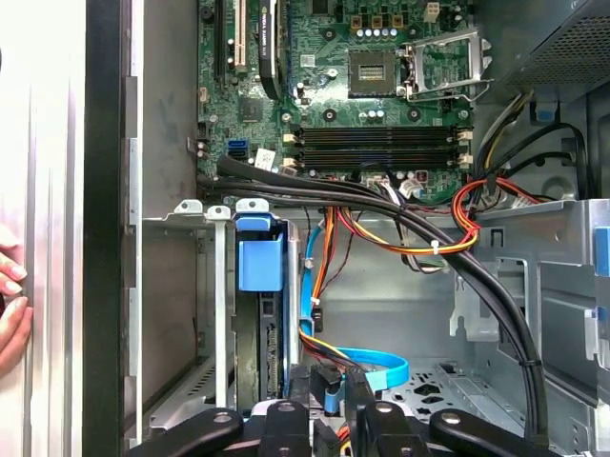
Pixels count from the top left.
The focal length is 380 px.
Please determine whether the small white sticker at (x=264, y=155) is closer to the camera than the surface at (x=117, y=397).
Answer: nope
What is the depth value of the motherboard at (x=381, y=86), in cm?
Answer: 33.8
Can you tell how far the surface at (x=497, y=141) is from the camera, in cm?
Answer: 32.7
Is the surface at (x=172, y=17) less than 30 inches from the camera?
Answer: yep
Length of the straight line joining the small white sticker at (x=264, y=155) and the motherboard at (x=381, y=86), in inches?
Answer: 5.5
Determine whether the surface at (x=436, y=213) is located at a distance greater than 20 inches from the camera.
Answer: nope
